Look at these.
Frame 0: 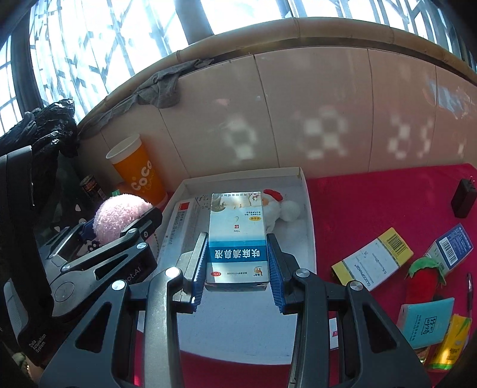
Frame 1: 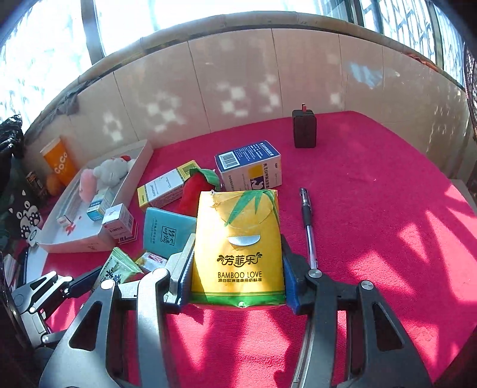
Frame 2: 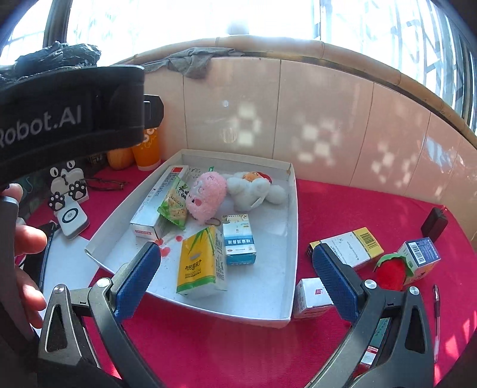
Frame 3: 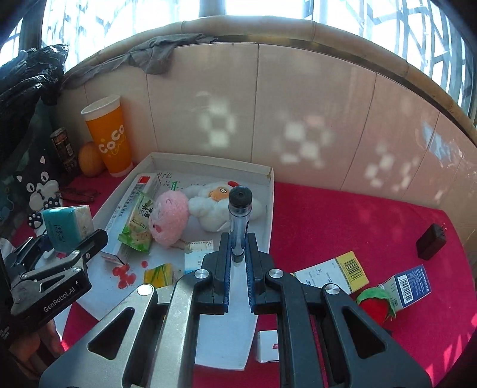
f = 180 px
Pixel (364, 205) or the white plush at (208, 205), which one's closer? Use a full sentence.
Looking at the white plush at (208, 205) and pixel (364, 205), the camera sits closer to the white plush at (208, 205).
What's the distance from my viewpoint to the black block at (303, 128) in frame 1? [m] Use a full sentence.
The distance from the camera to the black block at (303, 128) in frame 1 is 0.297 m.
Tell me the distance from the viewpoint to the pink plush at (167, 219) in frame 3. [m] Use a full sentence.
The camera is separated from the pink plush at (167, 219) in frame 3 by 0.212 m.
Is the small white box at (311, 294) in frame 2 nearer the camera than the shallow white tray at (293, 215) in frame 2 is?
yes
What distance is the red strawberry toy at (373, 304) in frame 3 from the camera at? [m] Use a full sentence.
The distance between the lens and the red strawberry toy at (373, 304) in frame 3 is 0.138 m.
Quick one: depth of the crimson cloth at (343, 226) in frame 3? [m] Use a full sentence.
From where the picture was taken, the crimson cloth at (343, 226) in frame 3 is about 0.276 m away.
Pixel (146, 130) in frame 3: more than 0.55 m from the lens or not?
no
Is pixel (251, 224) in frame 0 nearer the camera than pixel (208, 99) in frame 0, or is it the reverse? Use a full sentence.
Out of pixel (251, 224) in frame 0 and pixel (208, 99) in frame 0, closest to the camera is pixel (251, 224) in frame 0.
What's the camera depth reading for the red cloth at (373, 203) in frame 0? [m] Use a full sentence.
The depth at the red cloth at (373, 203) in frame 0 is 0.256 m.
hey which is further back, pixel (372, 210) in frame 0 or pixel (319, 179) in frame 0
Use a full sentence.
Between pixel (372, 210) in frame 0 and pixel (319, 179) in frame 0, the one lying at greater depth is pixel (319, 179) in frame 0.
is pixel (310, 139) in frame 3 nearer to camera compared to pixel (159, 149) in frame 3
yes
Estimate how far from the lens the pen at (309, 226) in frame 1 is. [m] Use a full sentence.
The depth of the pen at (309, 226) in frame 1 is 0.193 m.
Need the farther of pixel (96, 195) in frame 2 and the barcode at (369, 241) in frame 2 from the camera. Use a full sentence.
Given pixel (96, 195) in frame 2 and the barcode at (369, 241) in frame 2, the farther one from the lens is pixel (96, 195) in frame 2.
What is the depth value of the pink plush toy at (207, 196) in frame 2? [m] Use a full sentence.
The camera sees the pink plush toy at (207, 196) in frame 2 at a depth of 0.250 m.
